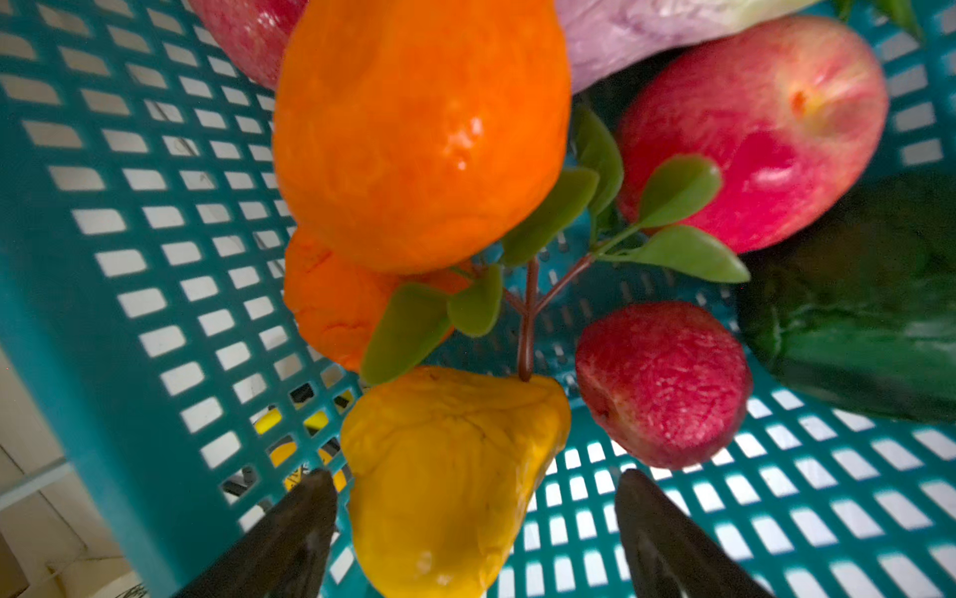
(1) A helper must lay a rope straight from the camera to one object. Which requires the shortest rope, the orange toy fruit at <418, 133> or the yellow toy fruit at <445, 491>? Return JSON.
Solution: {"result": "the orange toy fruit"}
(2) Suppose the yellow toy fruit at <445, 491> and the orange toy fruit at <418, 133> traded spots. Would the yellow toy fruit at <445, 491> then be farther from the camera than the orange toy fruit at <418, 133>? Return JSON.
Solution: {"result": "no"}
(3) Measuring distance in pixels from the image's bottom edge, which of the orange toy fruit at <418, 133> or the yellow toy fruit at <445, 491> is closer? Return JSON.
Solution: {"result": "the yellow toy fruit"}
